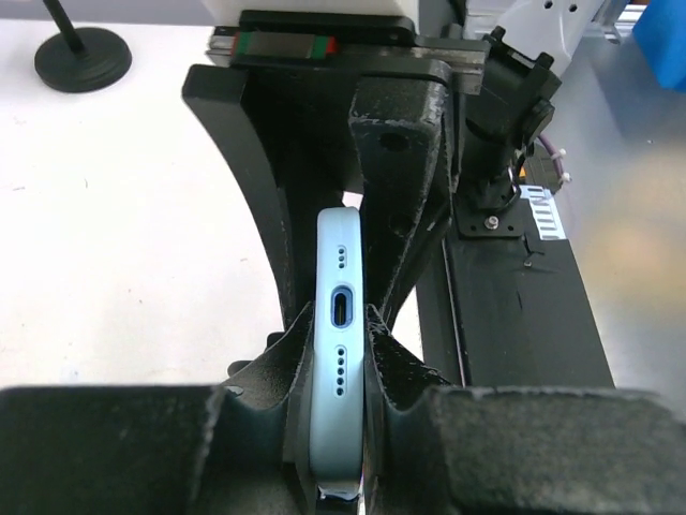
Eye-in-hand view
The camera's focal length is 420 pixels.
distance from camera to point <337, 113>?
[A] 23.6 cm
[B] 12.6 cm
[B] 12.6 cm
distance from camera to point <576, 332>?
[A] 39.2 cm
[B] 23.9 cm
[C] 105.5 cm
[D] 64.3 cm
[A] 39.2 cm
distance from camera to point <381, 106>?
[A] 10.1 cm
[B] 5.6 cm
[A] 10.1 cm
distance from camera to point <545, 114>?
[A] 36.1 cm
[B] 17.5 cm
[A] 36.1 cm
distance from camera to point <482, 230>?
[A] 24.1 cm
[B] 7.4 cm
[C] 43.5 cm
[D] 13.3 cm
[C] 43.5 cm
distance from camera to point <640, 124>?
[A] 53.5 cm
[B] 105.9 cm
[A] 53.5 cm
